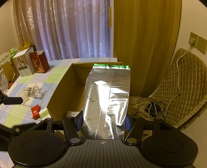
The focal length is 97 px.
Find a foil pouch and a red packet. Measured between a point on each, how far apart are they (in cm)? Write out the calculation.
Foil pouch: pixel (107, 95), depth: about 13.2 cm
Red packet: pixel (35, 111), depth: about 33.8 cm
Gap across the image: about 31.2 cm
Depth gap = 33.8 - 13.2 = 20.6 cm
Distance = sqrt(gap across the image^2 + depth gap^2) = sqrt(31.2^2 + 20.6^2) = 37.4 cm
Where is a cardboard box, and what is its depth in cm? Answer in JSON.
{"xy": [60, 93], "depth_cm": 29.5}
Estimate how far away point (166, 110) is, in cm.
54.4
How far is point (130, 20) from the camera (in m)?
0.470
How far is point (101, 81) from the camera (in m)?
0.147
